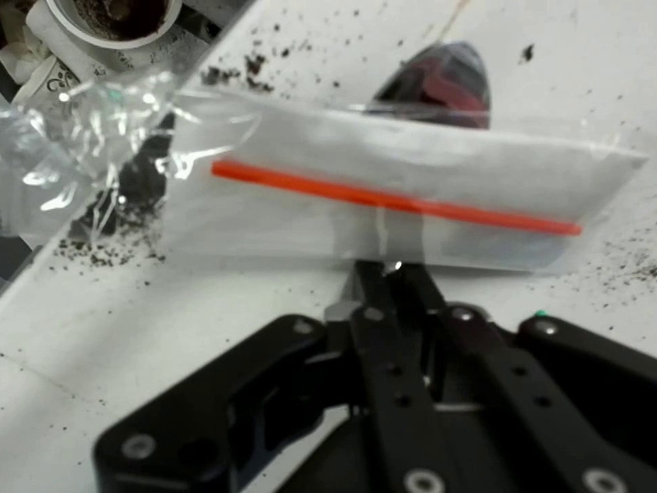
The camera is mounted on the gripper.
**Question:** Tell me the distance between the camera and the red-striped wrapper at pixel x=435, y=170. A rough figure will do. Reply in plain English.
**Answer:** The red-striped wrapper at pixel x=435, y=170 appears at a camera distance of 136 millimeters.

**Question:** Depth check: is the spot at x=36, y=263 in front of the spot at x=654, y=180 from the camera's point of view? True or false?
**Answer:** True.

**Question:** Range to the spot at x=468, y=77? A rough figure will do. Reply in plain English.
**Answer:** In this image, the depth of the spot at x=468, y=77 is roughly 145 millimeters.

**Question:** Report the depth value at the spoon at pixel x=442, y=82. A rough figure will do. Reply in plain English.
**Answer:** Measured from the camera, the spoon at pixel x=442, y=82 is 142 millimeters away.

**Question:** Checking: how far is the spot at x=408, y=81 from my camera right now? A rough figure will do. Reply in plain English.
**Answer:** The camera is separated from the spot at x=408, y=81 by 143 millimeters.

